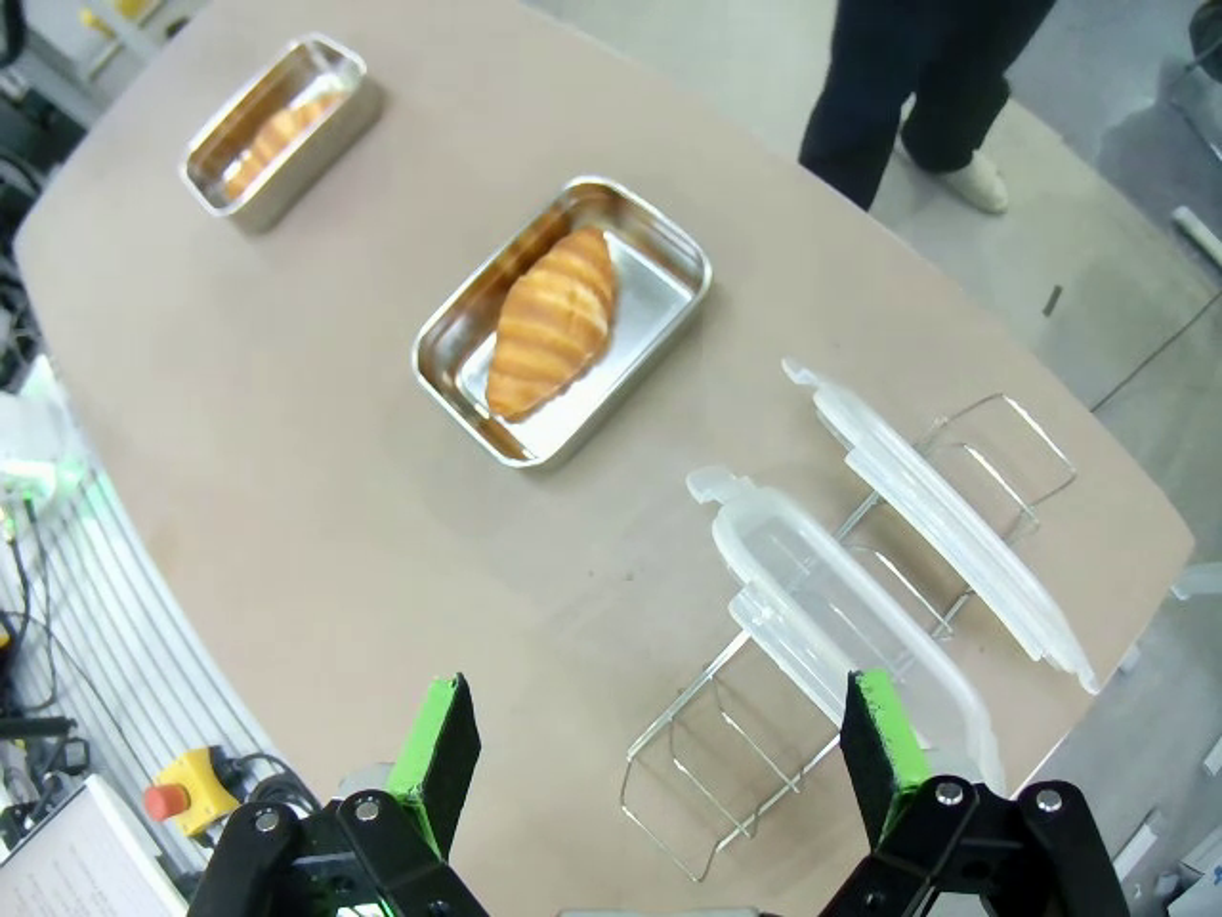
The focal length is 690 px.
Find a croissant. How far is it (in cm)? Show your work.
Pixel: (558, 314)
Edge pixels: (487, 389), (611, 264)
Apparent span = √((611 - 487)² + (389 - 264)²) = 176 px
Real span ≈ 11.9 cm
Depth = focal length × real span / apparent span = 690 × 11.9 / 176 = 46.7 cm
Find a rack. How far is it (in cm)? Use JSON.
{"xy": [944, 438], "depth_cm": 42.4}
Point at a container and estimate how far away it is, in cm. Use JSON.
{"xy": [316, 71], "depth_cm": 57.1}
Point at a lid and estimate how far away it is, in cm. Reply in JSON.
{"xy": [881, 457], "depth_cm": 28.0}
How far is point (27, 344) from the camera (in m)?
1.680
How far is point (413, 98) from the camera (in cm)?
54.8
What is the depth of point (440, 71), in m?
0.549
